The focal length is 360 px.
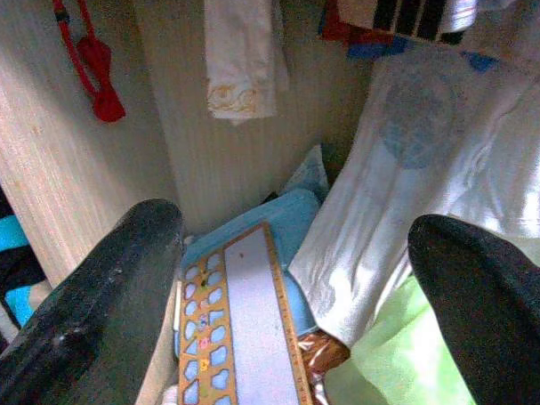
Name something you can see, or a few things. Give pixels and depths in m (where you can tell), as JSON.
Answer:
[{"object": "blue cushion", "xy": [294, 213], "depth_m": 0.617}, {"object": "red cord", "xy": [91, 52]}]

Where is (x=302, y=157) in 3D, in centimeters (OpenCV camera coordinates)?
(6.1, -8.3, 68.1)

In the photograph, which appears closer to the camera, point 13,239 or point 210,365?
point 13,239

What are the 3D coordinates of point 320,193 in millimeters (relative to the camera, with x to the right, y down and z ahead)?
(88, -15, 632)

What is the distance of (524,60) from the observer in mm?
248

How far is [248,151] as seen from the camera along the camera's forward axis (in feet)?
2.23

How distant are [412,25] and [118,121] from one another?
1.215 feet

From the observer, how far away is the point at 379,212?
464 mm

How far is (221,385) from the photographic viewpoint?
18.95 inches

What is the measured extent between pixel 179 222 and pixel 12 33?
0.33m

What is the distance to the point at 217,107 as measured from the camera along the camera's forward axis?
0.43m

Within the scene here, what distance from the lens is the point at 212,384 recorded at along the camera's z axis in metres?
0.49

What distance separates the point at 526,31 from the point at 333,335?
382 mm

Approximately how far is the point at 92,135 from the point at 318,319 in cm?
36.2

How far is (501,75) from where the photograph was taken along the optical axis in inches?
12.62

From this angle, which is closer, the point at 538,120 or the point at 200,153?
the point at 538,120

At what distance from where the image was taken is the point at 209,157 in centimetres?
68.5
